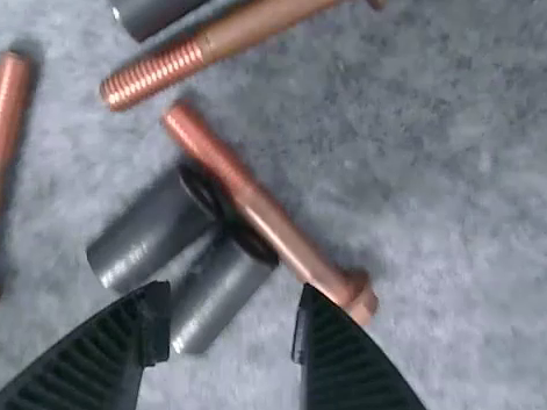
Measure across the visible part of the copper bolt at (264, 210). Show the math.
Actual size ≈ 7.4 cm
Edges: (166, 116), (372, 314)
Size in pixels = √((372 - 166)² + (314 - 116)²) = 286 px
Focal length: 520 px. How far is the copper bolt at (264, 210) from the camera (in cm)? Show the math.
Depth = focal length × actual size / size in pixels = 520 × 7.4 / 286 = 13.5 cm
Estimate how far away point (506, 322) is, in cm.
15.1
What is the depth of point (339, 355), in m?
0.104
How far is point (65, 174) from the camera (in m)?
0.143
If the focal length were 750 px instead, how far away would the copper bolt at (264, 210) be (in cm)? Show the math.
Depth = focal length × actual size / size in pixels = 750 × 7.4 / 286 = 19.4 cm
